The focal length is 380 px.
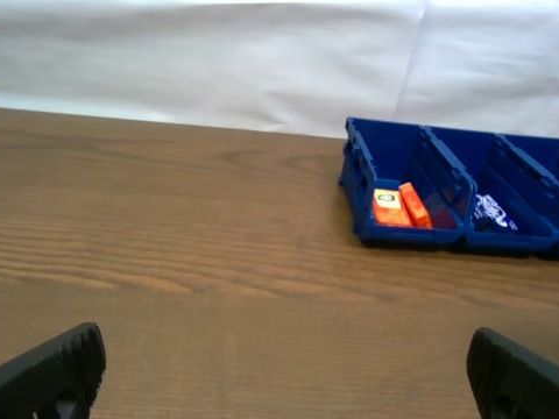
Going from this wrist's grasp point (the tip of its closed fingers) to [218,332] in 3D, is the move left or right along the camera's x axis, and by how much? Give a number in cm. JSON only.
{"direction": "left", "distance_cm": 4.7}

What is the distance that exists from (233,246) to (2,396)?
307mm

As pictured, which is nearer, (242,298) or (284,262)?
(242,298)

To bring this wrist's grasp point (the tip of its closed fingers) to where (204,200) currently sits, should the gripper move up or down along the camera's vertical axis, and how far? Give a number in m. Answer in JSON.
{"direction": "up", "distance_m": 0.046}

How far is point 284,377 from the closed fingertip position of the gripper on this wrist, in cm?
18.7

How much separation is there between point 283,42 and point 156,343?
0.460 m

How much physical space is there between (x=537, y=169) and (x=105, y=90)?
603 mm

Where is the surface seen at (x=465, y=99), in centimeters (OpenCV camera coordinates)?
(30.1, -17.8, 60.7)

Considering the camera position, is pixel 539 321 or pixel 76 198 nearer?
pixel 539 321

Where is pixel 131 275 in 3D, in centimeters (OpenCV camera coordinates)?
(-13.0, 5.8, 32.8)

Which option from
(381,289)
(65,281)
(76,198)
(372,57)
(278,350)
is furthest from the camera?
(372,57)

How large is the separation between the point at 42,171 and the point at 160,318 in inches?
10.88

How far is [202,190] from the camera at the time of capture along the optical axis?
45.3 cm

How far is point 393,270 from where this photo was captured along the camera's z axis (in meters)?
0.371

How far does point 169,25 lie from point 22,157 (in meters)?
0.271

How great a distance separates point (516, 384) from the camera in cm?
7.3

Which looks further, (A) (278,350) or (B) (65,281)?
(B) (65,281)

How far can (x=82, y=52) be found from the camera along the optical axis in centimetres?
56.0

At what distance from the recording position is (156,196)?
1.420 feet

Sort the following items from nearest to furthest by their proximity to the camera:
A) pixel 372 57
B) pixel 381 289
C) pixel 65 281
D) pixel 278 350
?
pixel 278 350 → pixel 65 281 → pixel 381 289 → pixel 372 57

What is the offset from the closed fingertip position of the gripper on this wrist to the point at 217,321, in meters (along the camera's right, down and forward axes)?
(-0.050, 0.053, 0.201)

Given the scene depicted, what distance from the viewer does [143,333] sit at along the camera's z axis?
0.281 meters

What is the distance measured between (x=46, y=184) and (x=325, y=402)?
37.9 cm

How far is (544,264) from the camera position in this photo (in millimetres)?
405

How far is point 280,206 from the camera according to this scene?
443mm

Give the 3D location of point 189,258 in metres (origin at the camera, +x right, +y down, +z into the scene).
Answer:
(-0.085, 0.047, 0.354)

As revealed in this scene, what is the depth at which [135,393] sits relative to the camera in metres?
0.243
